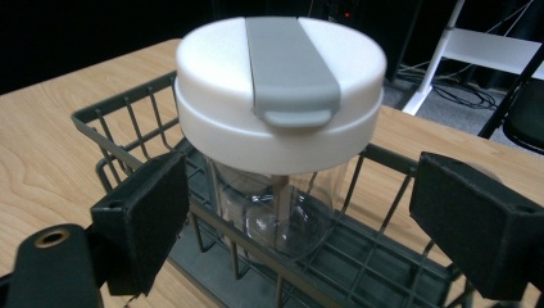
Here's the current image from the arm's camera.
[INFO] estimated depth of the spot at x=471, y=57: 135.7 centimetres.
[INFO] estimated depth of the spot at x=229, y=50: 10.3 centimetres.
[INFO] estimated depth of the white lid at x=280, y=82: 8.3 centimetres.
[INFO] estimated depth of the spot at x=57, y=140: 30.9 centimetres.
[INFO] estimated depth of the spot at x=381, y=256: 17.6 centimetres.
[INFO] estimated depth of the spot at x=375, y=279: 16.5 centimetres.
